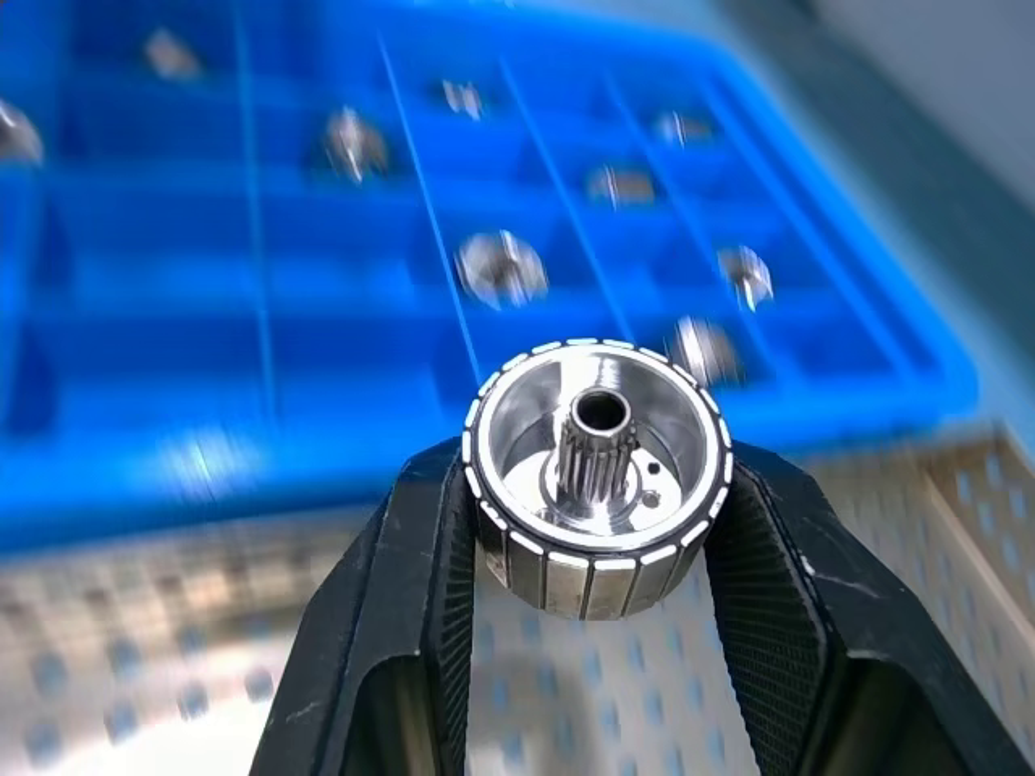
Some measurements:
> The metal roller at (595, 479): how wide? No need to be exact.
3 cm
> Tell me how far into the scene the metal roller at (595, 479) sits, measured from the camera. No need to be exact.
8 cm
